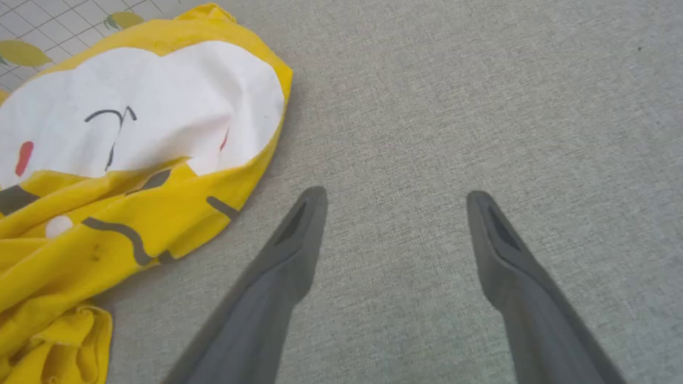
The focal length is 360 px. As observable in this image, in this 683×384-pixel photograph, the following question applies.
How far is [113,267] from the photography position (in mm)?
179

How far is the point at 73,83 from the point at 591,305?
0.292 metres

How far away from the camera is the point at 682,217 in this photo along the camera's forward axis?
131 mm

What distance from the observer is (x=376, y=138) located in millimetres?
189

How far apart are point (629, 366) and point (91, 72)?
11.82 inches

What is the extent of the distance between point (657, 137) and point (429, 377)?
147 millimetres

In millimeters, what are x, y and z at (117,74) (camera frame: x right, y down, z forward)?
(-126, -67, 211)

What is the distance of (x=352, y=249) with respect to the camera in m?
0.169

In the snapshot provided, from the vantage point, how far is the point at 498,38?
0.629ft

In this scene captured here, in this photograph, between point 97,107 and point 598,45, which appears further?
point 97,107

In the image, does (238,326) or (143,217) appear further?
(143,217)

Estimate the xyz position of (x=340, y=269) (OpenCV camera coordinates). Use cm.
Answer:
(0.0, 3.5, 16.7)

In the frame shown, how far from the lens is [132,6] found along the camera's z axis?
777mm

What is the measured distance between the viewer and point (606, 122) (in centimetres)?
15.5

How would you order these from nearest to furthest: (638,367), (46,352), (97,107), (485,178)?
(638,367), (485,178), (46,352), (97,107)

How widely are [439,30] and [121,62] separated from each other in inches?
7.39

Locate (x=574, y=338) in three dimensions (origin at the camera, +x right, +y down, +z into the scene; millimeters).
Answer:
(43, 27, 62)

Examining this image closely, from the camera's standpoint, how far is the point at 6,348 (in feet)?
0.574

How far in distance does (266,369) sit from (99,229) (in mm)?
138

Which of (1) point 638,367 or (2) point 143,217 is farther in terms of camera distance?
(2) point 143,217

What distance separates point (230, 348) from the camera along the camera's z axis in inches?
2.60

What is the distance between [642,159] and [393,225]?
0.385ft

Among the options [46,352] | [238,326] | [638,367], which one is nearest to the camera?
[238,326]
